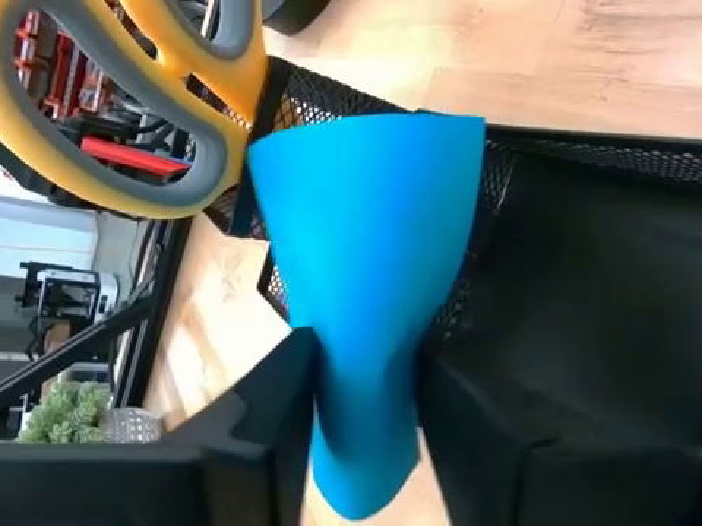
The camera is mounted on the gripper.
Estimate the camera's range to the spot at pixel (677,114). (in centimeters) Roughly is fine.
14 centimeters
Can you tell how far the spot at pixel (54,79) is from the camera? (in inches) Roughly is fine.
69 inches
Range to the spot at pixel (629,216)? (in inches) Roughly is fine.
6 inches
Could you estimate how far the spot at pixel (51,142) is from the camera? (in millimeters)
83 millimeters
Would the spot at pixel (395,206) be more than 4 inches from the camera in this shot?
no
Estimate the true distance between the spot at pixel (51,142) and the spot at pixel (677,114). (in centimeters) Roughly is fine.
16 centimeters
